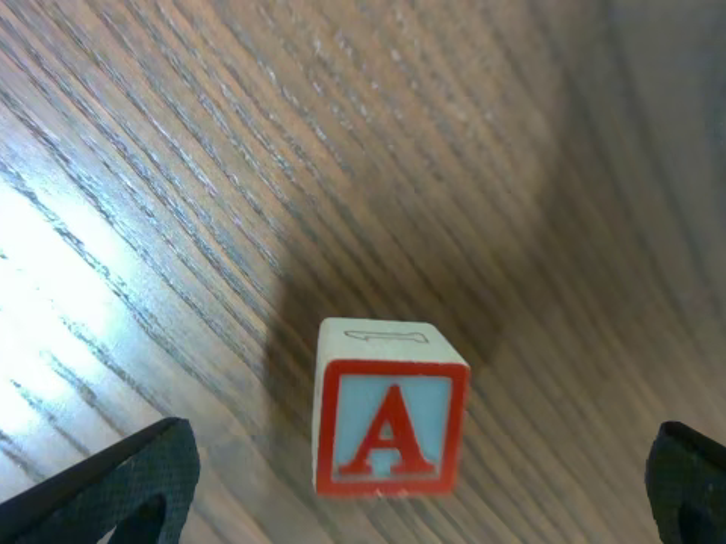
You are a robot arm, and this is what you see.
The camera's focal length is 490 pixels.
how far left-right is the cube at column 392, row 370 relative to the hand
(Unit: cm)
left by 0.4 cm
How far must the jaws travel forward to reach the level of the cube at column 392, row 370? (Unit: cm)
0.8 cm
